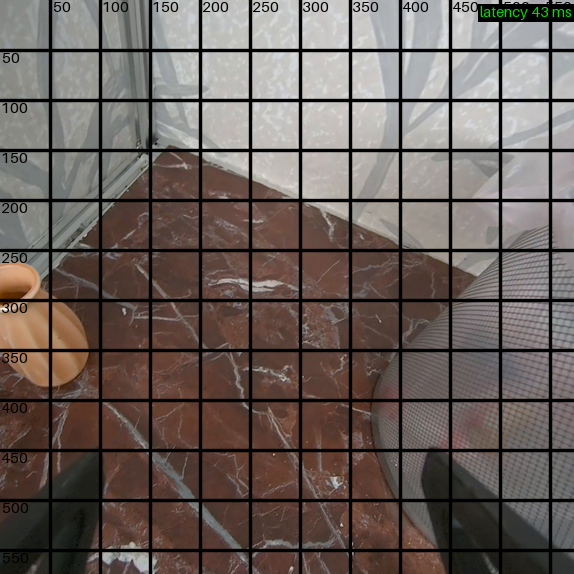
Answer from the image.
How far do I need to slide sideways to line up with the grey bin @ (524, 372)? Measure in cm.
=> right: 15.6 cm
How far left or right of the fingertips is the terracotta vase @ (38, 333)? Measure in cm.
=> left: 16.6 cm
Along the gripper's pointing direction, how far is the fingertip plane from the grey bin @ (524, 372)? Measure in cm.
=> around 8.4 cm
